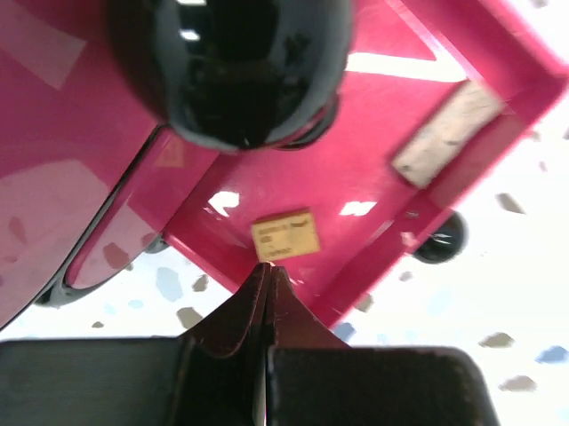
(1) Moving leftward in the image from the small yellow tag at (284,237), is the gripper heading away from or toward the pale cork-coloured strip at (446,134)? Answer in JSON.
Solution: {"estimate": "away from"}
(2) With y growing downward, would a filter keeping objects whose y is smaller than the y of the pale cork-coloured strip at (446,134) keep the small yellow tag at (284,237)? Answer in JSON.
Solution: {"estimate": "no"}
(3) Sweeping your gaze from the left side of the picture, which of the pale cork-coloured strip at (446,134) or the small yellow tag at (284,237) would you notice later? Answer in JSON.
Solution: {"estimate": "the pale cork-coloured strip"}
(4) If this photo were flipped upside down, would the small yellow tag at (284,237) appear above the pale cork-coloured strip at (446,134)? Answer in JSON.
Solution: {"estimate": "yes"}
